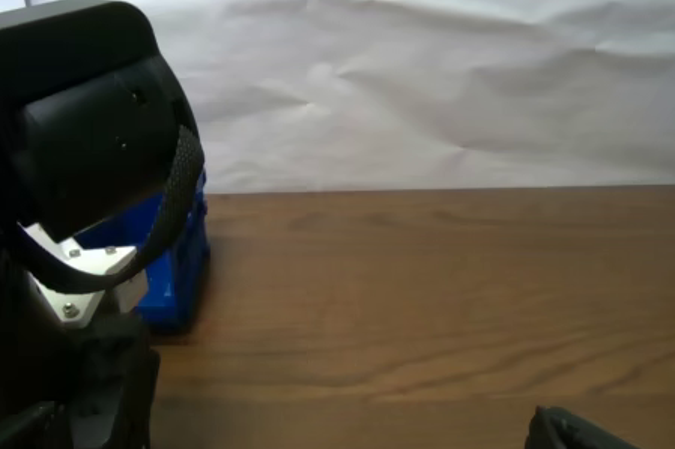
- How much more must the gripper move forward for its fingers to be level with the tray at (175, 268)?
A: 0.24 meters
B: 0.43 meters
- A
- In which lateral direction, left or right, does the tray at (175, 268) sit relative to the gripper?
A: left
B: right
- A
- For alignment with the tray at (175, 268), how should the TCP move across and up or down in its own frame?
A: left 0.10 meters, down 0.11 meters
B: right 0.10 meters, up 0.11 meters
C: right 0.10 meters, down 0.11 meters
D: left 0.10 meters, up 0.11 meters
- A
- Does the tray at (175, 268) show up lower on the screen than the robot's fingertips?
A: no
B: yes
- A
